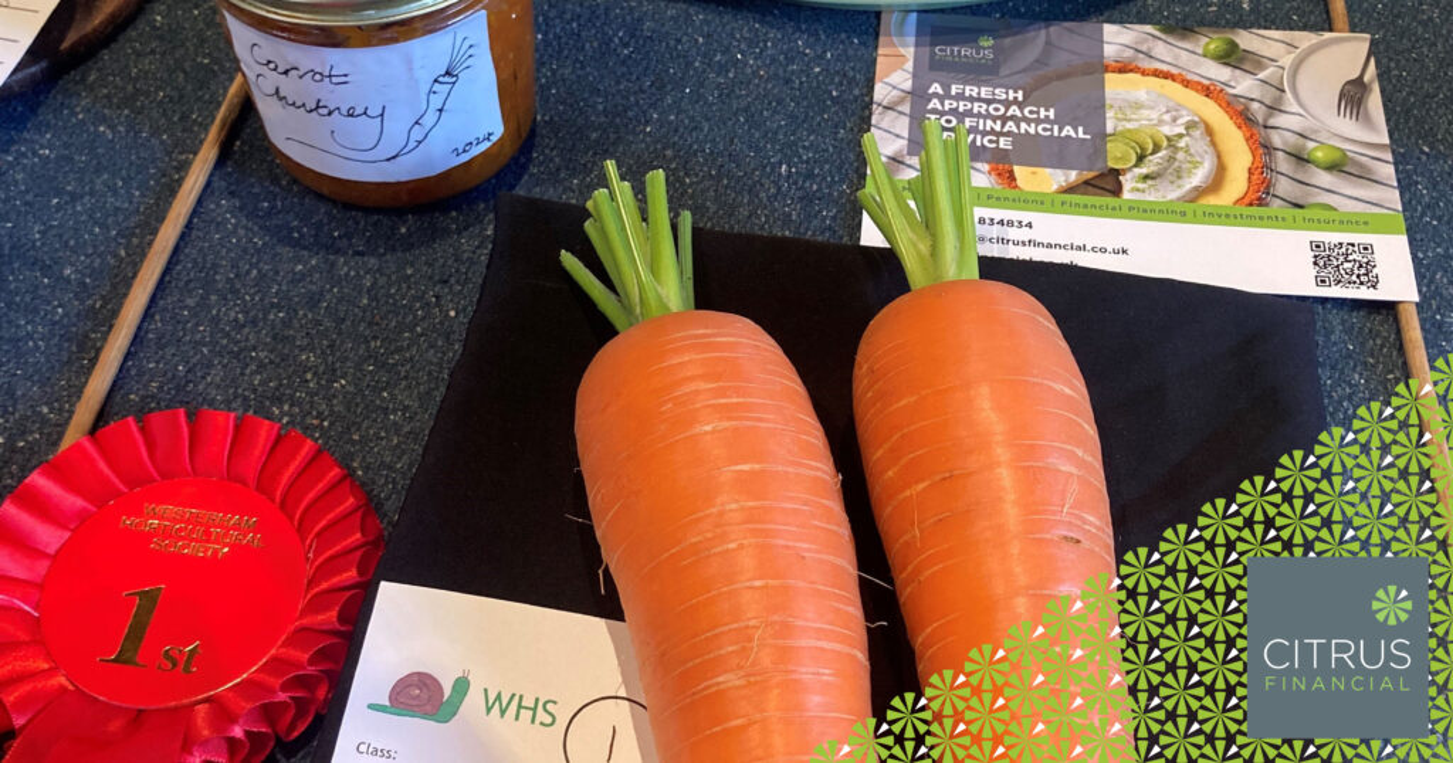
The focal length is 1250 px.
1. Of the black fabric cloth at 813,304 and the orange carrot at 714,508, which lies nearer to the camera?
the orange carrot
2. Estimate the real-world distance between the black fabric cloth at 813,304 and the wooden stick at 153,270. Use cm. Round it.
22 cm
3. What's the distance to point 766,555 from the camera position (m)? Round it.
0.33 m
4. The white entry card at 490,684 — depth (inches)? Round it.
13 in
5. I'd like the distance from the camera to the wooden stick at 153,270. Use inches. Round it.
17 in
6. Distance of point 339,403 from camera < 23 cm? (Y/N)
N
